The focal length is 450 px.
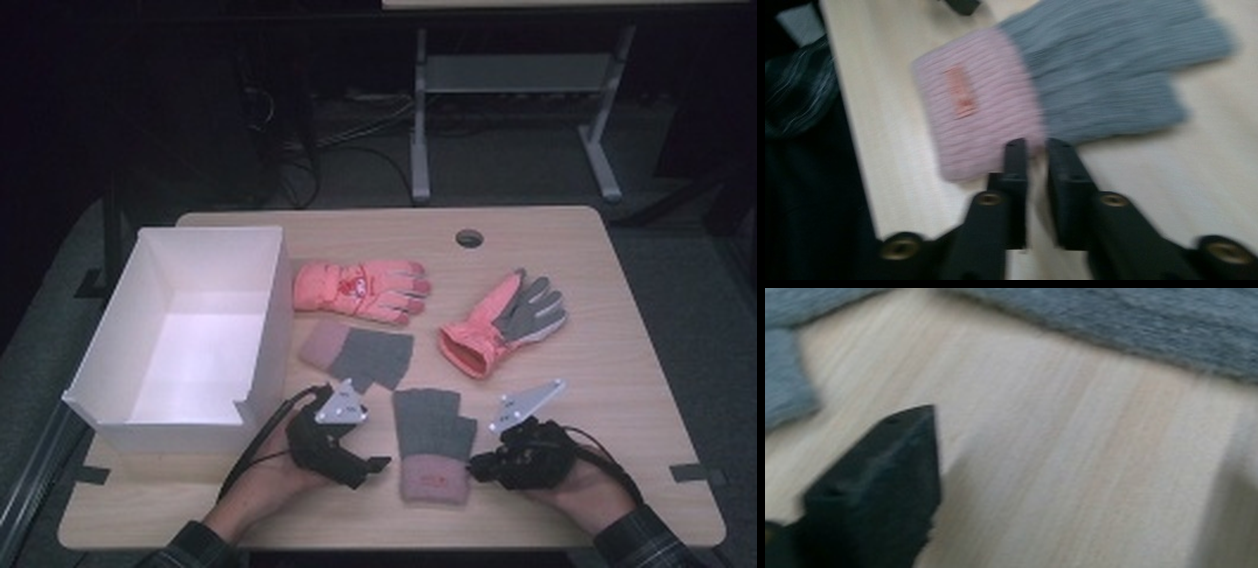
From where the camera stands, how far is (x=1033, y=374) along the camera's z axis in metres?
0.117

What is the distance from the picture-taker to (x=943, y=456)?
110mm

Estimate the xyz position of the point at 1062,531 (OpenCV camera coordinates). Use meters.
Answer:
(0.011, 0.023, 0.100)

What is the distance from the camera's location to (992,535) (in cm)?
10.1

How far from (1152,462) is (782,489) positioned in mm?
85

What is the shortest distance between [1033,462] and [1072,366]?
0.028 meters

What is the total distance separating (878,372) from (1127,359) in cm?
6.5

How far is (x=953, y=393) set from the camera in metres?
0.117

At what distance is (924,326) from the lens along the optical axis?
126 mm

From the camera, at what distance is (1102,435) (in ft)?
0.354

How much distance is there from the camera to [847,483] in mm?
64

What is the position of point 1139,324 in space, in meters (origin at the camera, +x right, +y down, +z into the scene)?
(0.034, -0.027, 0.116)

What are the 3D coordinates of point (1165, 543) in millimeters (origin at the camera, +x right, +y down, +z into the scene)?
(33, 25, 96)

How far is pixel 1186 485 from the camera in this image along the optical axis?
100mm

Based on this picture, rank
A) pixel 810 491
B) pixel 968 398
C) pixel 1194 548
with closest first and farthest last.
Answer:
1. pixel 810 491
2. pixel 1194 548
3. pixel 968 398

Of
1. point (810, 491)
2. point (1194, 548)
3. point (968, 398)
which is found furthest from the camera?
point (968, 398)

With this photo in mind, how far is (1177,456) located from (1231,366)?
0.092 feet

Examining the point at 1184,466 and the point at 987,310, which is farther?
the point at 987,310

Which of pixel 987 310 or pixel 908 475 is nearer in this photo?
pixel 908 475

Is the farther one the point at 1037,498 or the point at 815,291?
the point at 815,291

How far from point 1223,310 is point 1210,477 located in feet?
0.144

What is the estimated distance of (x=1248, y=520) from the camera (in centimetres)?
9.6

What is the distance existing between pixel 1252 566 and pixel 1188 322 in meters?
0.061
